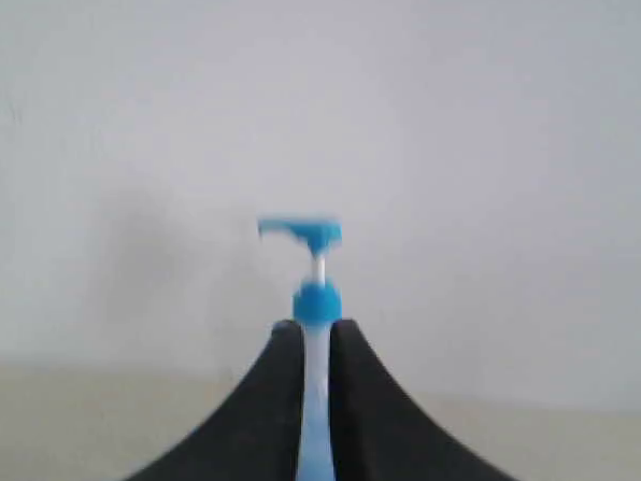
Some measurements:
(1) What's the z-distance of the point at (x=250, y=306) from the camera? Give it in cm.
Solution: Approx. 66.4 cm
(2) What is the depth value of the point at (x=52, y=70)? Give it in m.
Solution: Approx. 0.611 m
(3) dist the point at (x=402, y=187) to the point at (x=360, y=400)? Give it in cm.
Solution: Approx. 55.0 cm
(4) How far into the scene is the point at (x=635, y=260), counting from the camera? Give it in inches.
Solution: Approx. 24.4 in
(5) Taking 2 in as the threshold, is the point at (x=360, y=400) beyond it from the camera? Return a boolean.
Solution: True
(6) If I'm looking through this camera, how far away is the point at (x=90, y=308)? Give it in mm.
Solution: Approx. 680 mm
